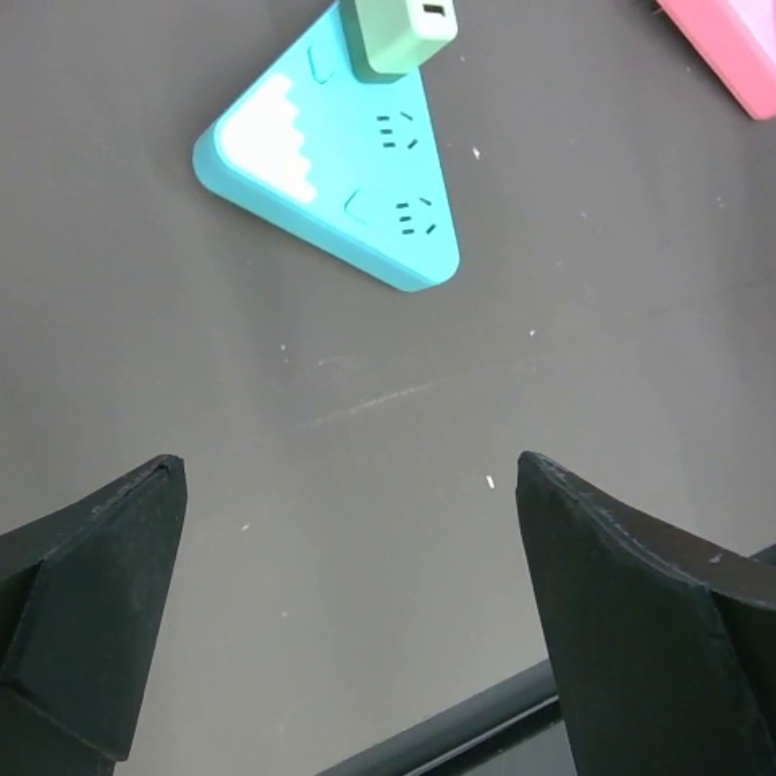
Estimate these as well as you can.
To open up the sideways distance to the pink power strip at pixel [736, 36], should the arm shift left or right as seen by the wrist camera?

Left

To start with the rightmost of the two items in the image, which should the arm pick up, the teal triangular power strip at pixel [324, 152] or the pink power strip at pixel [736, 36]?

The pink power strip

